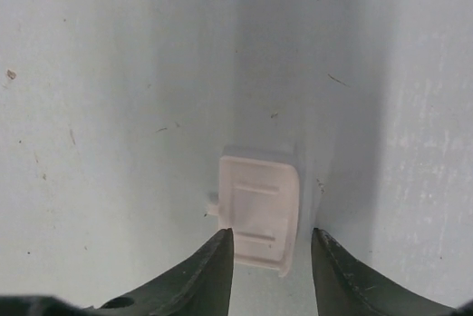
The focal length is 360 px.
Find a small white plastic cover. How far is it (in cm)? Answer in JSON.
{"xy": [257, 190], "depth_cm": 15.2}
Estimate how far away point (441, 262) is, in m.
0.146
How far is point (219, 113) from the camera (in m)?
0.143
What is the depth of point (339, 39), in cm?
12.4
